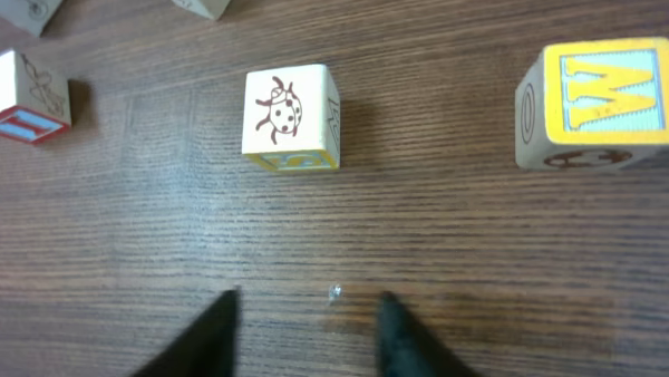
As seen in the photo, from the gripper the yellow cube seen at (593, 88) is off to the right.
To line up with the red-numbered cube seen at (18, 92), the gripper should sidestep left.
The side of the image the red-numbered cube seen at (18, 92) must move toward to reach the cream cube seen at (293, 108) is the right.
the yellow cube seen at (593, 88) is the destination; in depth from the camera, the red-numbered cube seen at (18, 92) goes closer
